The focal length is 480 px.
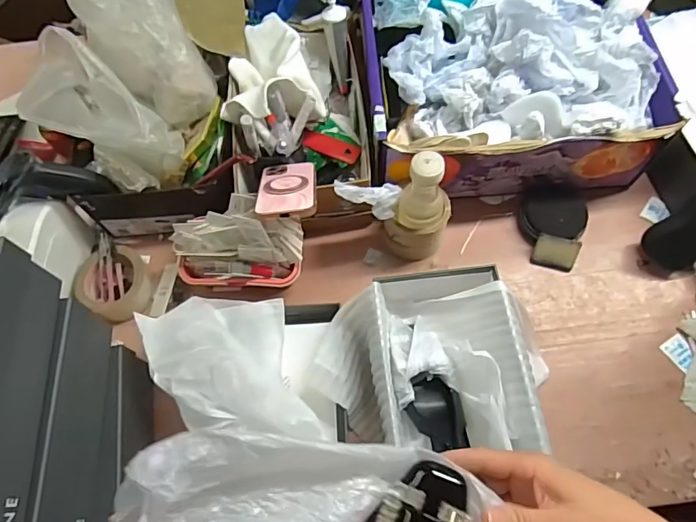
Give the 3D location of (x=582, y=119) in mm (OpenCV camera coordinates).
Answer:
(294, -178, 604)

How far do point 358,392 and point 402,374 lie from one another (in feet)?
0.224

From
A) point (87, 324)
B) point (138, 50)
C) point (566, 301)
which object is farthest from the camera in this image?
point (566, 301)

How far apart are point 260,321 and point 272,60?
1.273 feet

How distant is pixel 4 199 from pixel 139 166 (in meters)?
0.159

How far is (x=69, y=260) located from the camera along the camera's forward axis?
66.6 centimetres

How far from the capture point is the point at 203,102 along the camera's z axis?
0.677m

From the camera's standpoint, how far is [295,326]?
637mm

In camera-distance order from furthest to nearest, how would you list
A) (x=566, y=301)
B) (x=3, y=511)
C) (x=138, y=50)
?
1. (x=566, y=301)
2. (x=138, y=50)
3. (x=3, y=511)

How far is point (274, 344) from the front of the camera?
2.076ft

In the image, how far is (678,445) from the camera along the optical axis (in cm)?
58.4

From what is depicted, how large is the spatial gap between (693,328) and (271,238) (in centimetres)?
56.6

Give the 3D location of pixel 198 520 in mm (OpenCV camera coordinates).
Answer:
(-99, 171, 318)

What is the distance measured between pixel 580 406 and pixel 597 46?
47.2 cm

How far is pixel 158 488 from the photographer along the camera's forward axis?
0.891 feet

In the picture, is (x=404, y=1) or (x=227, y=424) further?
(x=404, y=1)

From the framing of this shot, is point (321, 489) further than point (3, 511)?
No

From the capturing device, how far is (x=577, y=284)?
67.8 centimetres

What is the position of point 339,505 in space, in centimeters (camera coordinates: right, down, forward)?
(-0.6, 16.7, 32.9)

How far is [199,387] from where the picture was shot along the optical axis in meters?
0.545

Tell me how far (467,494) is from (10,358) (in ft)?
1.298

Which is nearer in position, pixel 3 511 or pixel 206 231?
pixel 3 511

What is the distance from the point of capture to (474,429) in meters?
0.557
